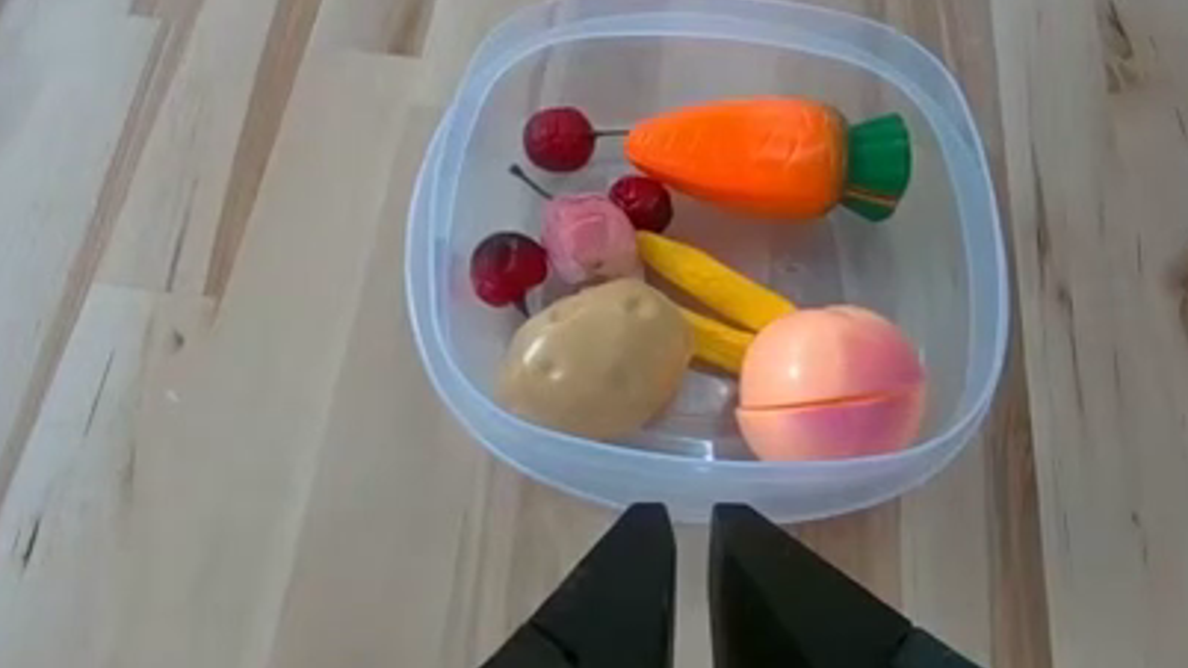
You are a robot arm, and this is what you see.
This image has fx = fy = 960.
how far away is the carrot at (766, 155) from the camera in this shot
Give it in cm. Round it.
30 cm from the camera.
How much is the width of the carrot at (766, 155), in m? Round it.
Somewhere near 0.04 m.
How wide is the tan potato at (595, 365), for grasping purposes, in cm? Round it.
Something like 5 cm.
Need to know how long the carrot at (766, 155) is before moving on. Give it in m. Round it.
It's 0.09 m long.
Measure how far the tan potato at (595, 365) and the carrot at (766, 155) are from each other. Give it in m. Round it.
Straight line: 0.09 m.
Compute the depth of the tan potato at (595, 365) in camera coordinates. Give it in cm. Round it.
It's roughly 27 cm from the lens.
